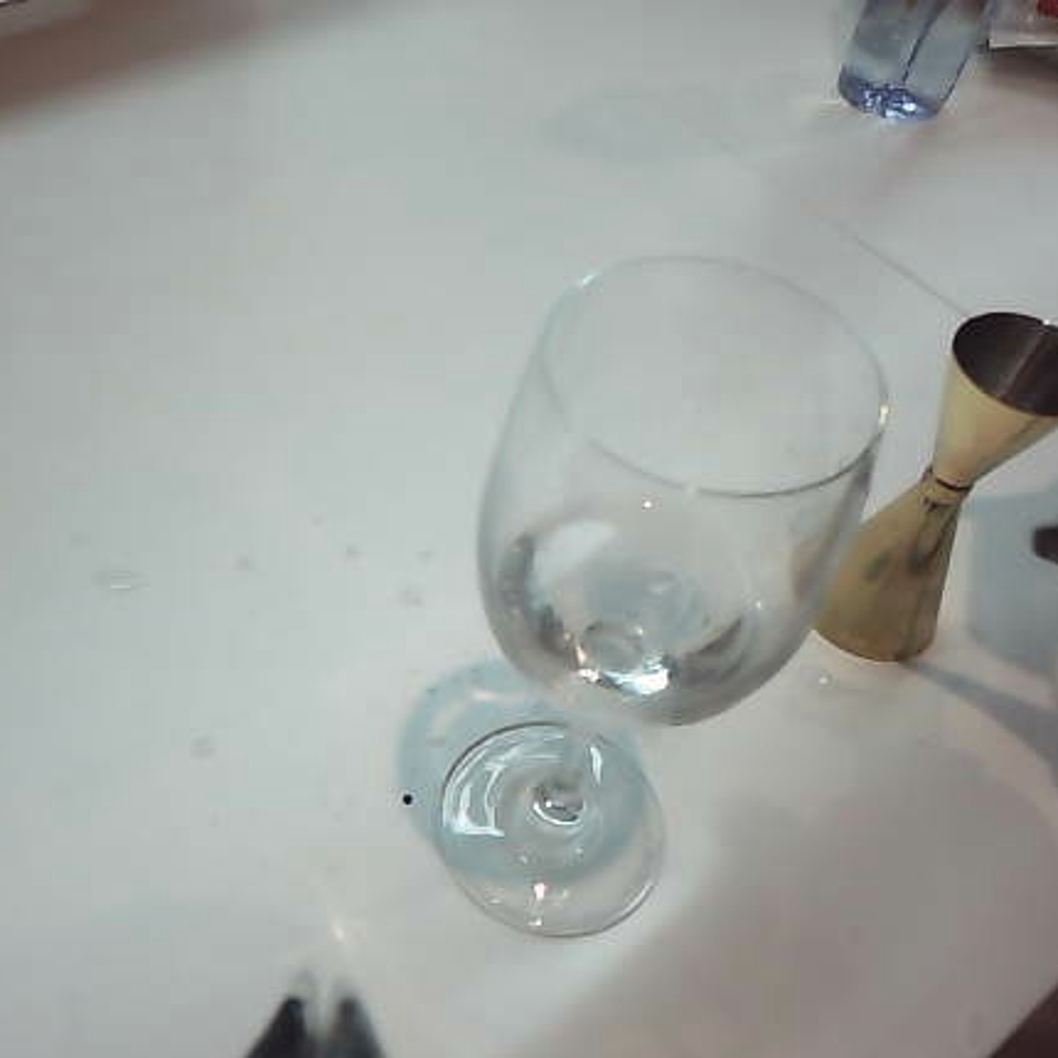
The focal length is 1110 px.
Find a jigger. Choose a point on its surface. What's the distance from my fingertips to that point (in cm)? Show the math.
Where the fingertips would meet: pixel (317, 1041), depth ~ 9.5 cm
Jigger: pixel (1022, 375), depth ~ 33.9 cm
Forward = object depth - fingertip depth = 33.9 - 9.5 = 24.4 cm
Right of the fingertips ~ 18.9 cm
Down from the fingertips ~ -10.4 cm
Distance = sqrt(forward**2 + right**2 + down**2) = sqrt(24.4**2 + 18.9**2 + (-10.4)**2) = 32.6 cm
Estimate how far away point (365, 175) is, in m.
0.575
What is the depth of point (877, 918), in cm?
35.6
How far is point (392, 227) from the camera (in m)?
0.551
